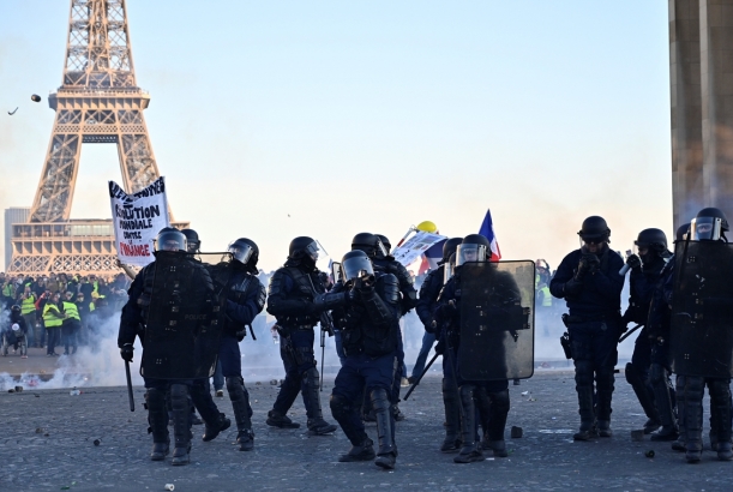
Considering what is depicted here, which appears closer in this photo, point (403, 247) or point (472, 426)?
point (472, 426)

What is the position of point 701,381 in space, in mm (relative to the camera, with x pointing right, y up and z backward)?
(2054, -828, -8431)

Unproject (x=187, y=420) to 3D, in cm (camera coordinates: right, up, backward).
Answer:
(-116, -113, -894)

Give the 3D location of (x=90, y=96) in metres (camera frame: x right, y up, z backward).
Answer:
(-15.04, 8.14, -75.11)

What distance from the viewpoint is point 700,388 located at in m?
8.42

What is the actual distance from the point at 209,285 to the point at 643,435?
3.26 meters

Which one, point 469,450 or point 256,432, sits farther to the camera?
point 256,432

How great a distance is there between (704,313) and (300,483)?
2.67m

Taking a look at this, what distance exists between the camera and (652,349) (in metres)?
9.35

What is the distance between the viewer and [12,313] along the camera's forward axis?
27.0 meters

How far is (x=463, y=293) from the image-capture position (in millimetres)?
8715

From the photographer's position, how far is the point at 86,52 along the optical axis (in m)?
76.6

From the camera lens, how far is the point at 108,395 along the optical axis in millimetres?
15142

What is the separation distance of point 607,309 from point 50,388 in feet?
31.2

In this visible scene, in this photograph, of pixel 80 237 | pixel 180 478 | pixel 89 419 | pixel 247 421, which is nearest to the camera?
pixel 180 478

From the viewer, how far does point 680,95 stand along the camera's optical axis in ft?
106

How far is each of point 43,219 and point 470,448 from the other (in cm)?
6830

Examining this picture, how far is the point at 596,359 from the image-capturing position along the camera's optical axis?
971cm

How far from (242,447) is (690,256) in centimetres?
334

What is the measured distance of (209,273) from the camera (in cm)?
895

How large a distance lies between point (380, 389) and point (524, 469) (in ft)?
3.27

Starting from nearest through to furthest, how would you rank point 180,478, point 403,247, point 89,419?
1. point 180,478
2. point 89,419
3. point 403,247

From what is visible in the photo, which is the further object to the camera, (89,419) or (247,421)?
(89,419)
